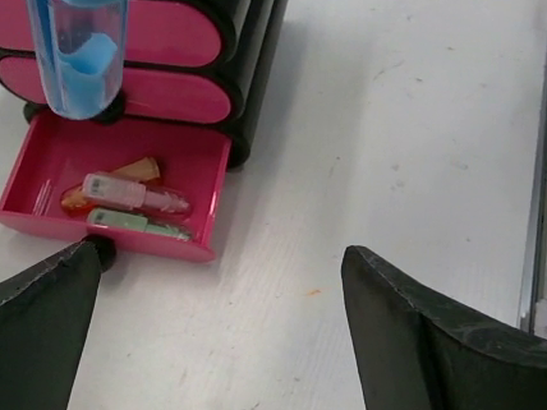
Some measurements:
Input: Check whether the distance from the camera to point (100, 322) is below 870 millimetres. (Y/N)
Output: Y.
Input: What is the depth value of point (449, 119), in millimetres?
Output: 446 millimetres.
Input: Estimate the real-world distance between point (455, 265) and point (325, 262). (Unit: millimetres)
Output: 96 millimetres.
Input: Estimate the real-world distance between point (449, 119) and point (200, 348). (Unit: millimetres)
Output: 285 millimetres.
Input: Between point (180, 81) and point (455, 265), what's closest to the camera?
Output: Point (180, 81).
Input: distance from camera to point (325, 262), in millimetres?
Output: 385 millimetres.
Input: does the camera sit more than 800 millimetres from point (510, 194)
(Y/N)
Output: N.
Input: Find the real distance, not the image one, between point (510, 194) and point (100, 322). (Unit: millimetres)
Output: 333 millimetres.
